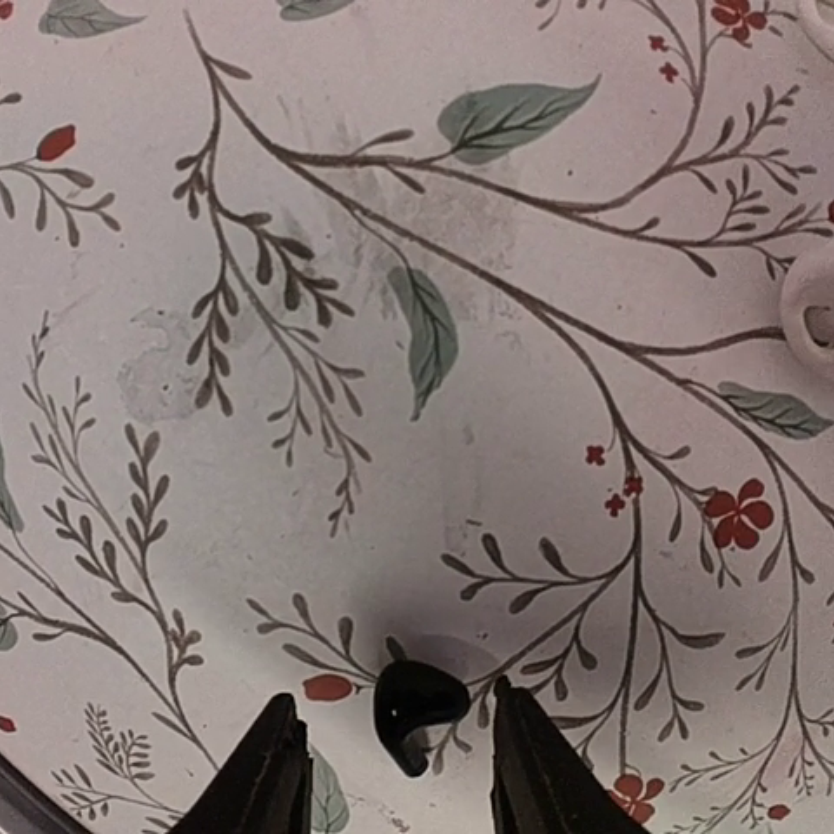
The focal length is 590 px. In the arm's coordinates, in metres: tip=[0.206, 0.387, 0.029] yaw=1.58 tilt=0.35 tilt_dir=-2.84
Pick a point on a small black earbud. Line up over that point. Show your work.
Small black earbud: at (417, 695)
Going straight down, the gripper lands at: (405, 677)
Offset right in the picture ~ 0.002 m
Offset up in the picture ~ -0.004 m
Picture right, in the arm's axes = (cos(yaw), sin(yaw)) = (cos(1.58), sin(1.58)) = (-0.009, 1.000)
Picture up, in the arm's axes = (-sin(yaw), cos(yaw)) = (-1.000, -0.009)
Move = offset right * picture right + offset up * picture up = 0.002 * (-0.009, 1.000) + (-0.004) * (-1.000, -0.009) = (0.004, 0.002) m
Goal = tip + move = (0.206, 0.387) + (0.004, 0.002) = (0.210, 0.389) m
Length of the move = sqrt(0.004**2 + 0.002**2) = 0.004 m
Already lined up (within 0.02 m)? 0.004 < 0.02, so yes
